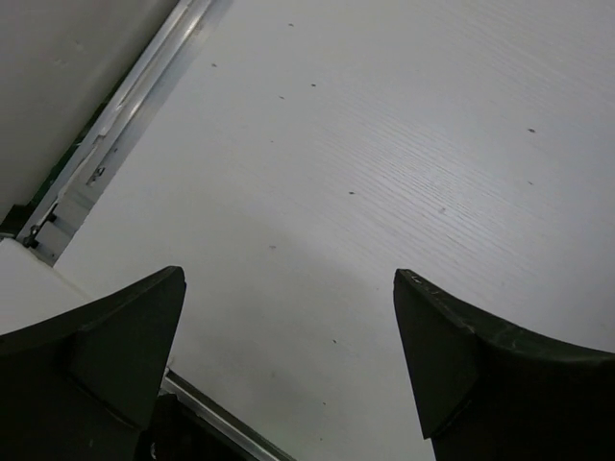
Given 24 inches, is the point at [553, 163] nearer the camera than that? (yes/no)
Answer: yes
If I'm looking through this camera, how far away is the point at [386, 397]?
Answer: around 11.8 inches
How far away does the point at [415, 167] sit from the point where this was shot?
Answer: around 12.3 inches
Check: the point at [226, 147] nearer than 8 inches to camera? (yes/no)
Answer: no
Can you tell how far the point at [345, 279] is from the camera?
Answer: around 12.2 inches
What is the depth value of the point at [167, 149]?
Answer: around 13.0 inches
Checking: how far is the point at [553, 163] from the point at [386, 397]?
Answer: around 9.2 inches
